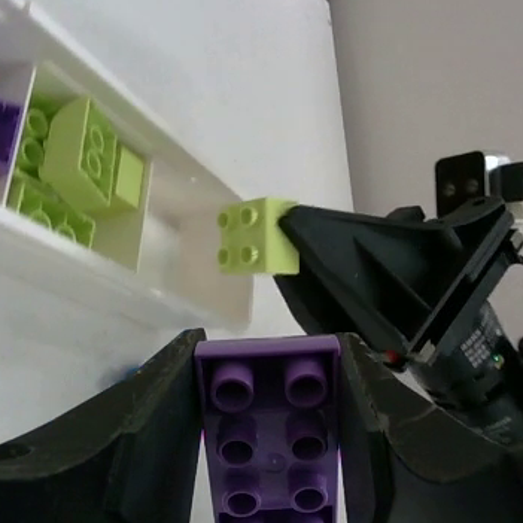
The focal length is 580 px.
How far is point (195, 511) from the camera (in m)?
0.403
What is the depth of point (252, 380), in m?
0.134
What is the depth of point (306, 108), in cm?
68.9
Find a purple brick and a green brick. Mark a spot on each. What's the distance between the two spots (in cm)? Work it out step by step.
Purple brick: at (267, 391), depth ≈ 13.6 cm
Green brick: at (255, 246), depth ≈ 23.7 cm
Offset across the image ≈ 4.1 cm
Depth offset = 23.7 - 13.6 = 10.1 cm
Straight-line distance = √(offset across the image² + depth offset²) = √(4.1² + 10.1²) = 10.9 cm
